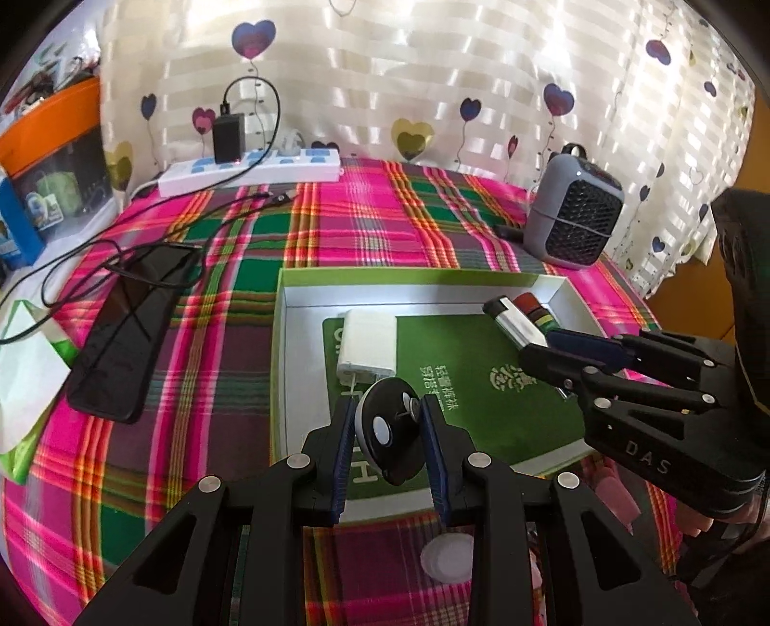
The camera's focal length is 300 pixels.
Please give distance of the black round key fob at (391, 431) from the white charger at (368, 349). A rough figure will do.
approx 67 mm

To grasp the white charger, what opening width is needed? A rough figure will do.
roughly 32 mm

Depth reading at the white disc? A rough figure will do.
Close to 102 mm.

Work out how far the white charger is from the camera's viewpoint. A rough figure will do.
I'd say 164 mm.

